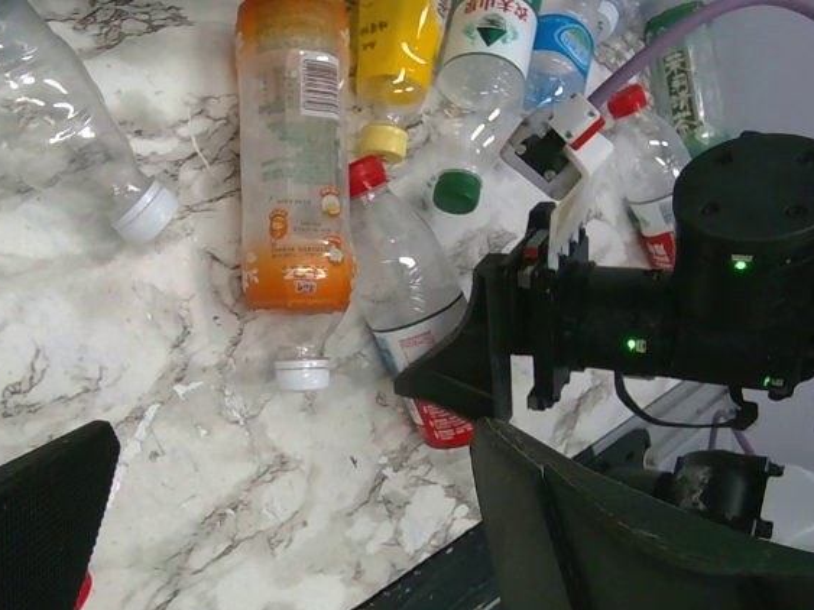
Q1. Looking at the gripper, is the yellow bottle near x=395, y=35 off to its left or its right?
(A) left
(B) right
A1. (B) right

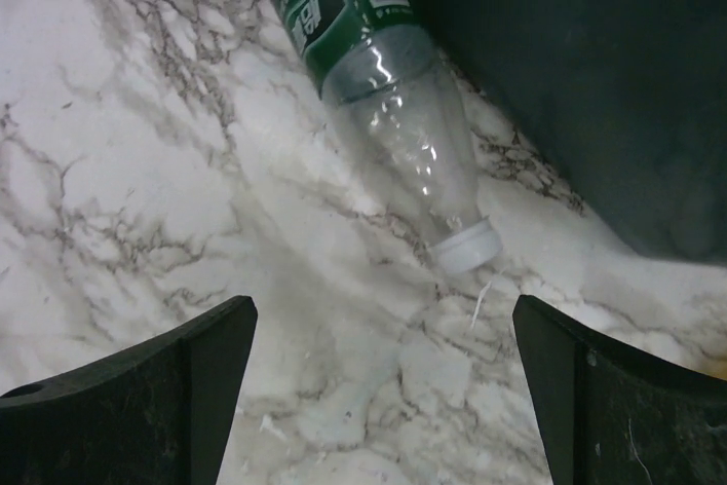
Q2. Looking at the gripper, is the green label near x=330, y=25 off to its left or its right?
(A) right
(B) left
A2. (B) left

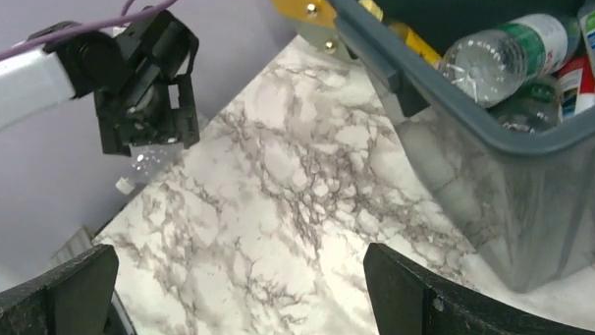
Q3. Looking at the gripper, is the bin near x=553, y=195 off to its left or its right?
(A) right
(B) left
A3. (A) right

